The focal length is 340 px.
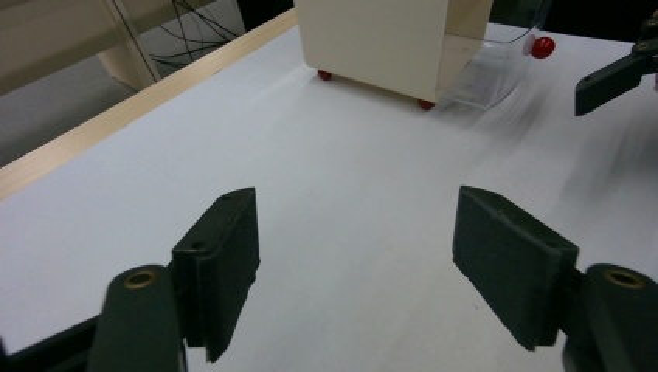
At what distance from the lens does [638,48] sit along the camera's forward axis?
212 millimetres

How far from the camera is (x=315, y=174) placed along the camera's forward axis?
0.984 ft

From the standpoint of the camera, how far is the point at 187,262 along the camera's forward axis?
68mm

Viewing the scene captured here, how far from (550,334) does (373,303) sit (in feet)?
0.504

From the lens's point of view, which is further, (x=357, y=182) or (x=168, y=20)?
(x=168, y=20)

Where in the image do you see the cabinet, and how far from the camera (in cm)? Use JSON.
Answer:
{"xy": [380, 39], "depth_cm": 30.1}

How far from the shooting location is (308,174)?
30.1cm

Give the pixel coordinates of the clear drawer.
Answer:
(494, 70)

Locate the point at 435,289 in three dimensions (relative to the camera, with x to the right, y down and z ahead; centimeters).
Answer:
(6.9, 6.7, 21.8)

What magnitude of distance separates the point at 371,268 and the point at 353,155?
11.5 cm

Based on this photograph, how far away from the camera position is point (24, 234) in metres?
0.291

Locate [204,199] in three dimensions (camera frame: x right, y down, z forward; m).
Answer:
(-0.110, 0.011, 0.296)

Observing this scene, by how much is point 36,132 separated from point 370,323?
2.160m

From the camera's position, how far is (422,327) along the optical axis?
0.665 feet

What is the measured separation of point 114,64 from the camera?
1.809 meters

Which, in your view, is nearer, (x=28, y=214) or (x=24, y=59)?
(x=28, y=214)

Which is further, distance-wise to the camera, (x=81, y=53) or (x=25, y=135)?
(x=25, y=135)

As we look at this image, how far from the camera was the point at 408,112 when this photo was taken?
0.341m

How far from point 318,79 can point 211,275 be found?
1.201 feet
